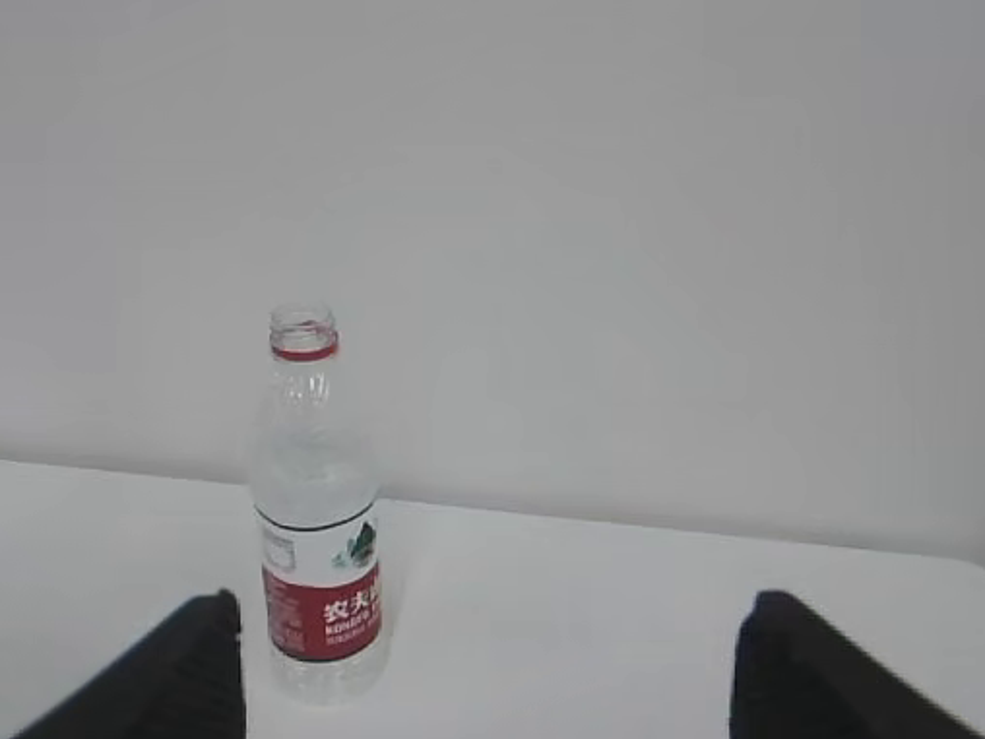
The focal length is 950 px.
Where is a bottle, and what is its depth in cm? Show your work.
Location: (315, 485)
Edges: (257, 510), (375, 496)
Span in the image = sqrt((375 - 257)^2 + (510 - 496)^2) = 119 px
Real span: about 5.7 cm
Distance from the camera = focal length * real span / span in the image = 950 * 5.7 / 119 = 45.5 cm
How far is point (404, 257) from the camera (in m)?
0.604
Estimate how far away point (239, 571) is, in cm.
61.4
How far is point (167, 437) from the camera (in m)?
0.703
